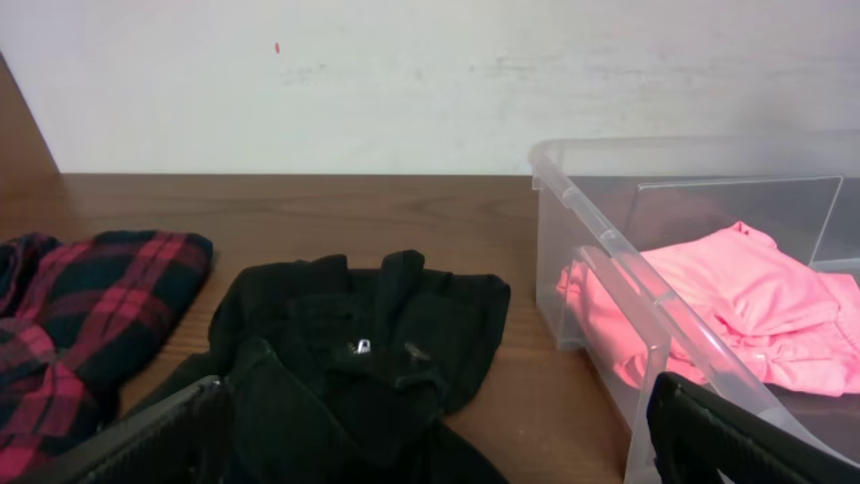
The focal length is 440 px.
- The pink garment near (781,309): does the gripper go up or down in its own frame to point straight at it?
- Down.
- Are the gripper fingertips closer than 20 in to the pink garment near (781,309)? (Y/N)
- Y.
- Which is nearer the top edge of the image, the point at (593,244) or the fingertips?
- The point at (593,244).
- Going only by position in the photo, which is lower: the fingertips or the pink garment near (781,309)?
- The fingertips.
